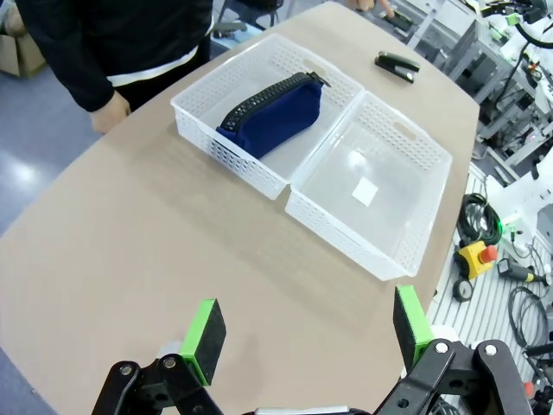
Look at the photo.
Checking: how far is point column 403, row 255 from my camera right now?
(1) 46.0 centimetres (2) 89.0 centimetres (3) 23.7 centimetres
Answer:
1
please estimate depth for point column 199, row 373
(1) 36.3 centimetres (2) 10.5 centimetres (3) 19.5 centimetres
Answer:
2
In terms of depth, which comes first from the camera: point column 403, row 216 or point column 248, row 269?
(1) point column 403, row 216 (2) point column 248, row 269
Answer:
2
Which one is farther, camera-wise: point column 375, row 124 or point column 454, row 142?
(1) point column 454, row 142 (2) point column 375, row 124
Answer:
1
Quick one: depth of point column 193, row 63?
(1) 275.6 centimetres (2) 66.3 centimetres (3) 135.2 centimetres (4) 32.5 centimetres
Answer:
2
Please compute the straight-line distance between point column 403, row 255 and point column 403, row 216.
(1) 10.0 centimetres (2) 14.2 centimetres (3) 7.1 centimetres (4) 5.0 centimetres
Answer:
1
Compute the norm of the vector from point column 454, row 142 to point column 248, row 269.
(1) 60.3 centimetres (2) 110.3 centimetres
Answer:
1
